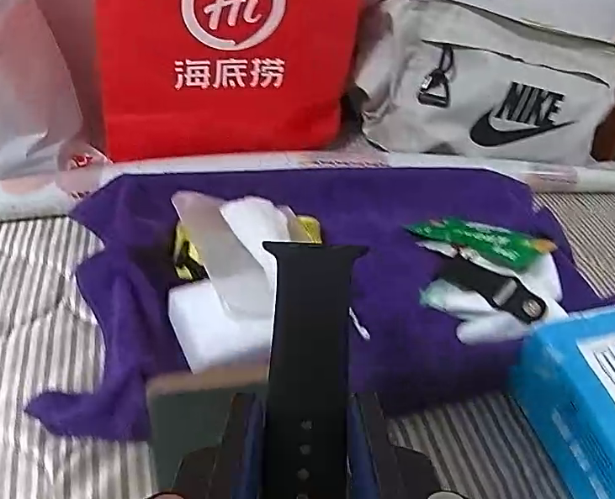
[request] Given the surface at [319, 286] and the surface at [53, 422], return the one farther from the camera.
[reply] The surface at [53, 422]
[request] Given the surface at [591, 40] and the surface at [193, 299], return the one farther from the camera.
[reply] The surface at [591, 40]
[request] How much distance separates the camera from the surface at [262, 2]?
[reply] Roughly 39.9 cm
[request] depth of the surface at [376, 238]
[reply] Roughly 42.0 cm
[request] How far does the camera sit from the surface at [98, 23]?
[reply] Roughly 37.5 cm
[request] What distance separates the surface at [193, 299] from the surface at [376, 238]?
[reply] Roughly 18.6 cm
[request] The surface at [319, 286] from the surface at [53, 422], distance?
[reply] Roughly 17.5 cm
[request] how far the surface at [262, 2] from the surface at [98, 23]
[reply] Roughly 13.8 cm
